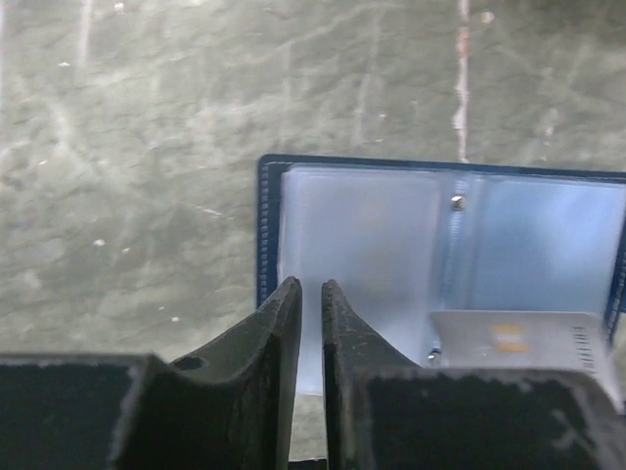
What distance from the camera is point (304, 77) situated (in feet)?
0.522

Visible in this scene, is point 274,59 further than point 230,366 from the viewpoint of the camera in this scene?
Yes

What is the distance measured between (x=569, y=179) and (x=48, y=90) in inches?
8.09

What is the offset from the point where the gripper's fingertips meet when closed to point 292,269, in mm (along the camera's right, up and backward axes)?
(-8, 4, -24)

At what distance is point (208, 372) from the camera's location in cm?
7.0

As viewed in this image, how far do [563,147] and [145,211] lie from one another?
17.1 cm

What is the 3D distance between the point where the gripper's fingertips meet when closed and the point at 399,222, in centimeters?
4.6

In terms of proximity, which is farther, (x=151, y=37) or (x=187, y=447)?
(x=151, y=37)

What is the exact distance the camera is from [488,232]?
0.553 ft

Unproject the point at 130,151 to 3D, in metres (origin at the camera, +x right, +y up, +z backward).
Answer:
(-0.071, 0.032, -0.166)

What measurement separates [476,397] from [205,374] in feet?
0.160

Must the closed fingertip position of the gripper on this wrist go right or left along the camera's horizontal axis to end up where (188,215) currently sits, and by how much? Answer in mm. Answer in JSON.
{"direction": "left", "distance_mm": 50}

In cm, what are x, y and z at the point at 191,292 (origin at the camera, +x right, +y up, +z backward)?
(-5.2, -2.4, -18.2)

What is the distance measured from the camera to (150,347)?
189mm

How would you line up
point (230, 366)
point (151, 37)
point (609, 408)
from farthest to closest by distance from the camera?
point (151, 37)
point (230, 366)
point (609, 408)

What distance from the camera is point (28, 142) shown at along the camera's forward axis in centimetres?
16.5

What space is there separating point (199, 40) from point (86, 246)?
0.308 feet

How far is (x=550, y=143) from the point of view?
0.165 meters

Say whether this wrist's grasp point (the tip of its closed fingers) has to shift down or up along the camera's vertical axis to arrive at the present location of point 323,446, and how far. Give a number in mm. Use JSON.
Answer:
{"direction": "down", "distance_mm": 85}

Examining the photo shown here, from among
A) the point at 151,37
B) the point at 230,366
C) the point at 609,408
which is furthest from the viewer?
the point at 151,37

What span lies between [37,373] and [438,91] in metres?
0.159

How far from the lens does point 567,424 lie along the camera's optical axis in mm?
30

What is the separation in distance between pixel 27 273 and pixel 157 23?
0.377 feet

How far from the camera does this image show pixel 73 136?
165 millimetres

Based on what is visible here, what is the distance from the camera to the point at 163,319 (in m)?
0.185

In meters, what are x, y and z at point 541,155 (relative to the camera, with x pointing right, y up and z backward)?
(0.092, 0.032, -0.167)
